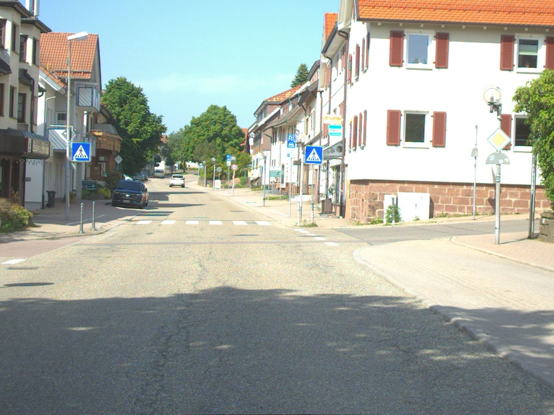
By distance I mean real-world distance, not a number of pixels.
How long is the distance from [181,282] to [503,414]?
1056 centimetres

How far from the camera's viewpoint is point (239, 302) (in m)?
15.2

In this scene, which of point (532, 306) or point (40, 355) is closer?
point (40, 355)

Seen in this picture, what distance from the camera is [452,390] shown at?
29.6 feet

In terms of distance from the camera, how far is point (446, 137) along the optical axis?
43.1 metres

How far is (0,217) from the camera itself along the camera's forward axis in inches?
1445

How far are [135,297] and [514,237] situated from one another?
17.8m

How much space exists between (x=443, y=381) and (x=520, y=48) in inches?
1383

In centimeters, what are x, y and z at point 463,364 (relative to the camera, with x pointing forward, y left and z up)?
(1025, -161, -135)

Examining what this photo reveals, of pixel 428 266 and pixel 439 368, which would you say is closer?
pixel 439 368

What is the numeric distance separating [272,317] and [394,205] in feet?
97.5

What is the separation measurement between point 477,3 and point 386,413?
1445 inches

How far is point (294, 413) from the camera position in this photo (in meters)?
8.06

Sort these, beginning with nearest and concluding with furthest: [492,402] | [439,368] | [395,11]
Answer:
[492,402] < [439,368] < [395,11]

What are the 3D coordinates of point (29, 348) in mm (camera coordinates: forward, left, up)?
(10951, 2285, -1293)

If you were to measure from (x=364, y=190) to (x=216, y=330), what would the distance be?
36232 mm

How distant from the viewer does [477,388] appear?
29.7ft

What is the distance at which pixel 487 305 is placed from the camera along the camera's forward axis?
1530cm

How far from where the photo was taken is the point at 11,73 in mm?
49638

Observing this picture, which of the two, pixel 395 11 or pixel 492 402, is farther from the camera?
pixel 395 11

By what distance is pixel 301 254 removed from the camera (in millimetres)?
25194

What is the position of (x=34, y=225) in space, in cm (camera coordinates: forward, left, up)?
(3813, 781, -58)

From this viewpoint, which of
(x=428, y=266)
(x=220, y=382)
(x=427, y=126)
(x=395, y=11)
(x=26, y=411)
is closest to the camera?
(x=26, y=411)
